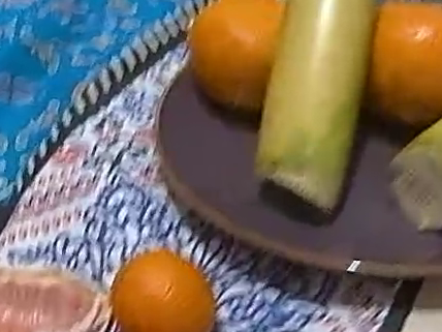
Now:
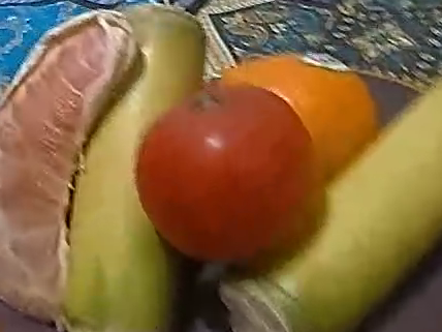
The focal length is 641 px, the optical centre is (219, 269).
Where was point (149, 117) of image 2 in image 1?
[334, 22]
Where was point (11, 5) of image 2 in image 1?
out of view
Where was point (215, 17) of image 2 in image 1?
out of view
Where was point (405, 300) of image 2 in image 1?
out of view
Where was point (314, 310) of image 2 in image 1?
out of view
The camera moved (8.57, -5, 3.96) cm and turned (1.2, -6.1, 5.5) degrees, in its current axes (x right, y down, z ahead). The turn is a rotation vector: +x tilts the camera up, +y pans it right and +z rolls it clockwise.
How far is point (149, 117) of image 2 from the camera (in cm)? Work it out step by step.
Match in image 1: (334, 22)
Lens distortion: too large to triangulate
Depth ≈ 18.9 cm
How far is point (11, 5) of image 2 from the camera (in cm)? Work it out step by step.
Match in image 1: out of view, so can't triangulate
Depth ≈ 42.7 cm
